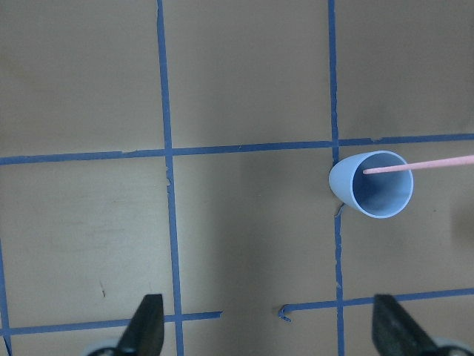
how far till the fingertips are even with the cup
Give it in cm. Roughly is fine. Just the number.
30
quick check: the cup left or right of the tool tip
right
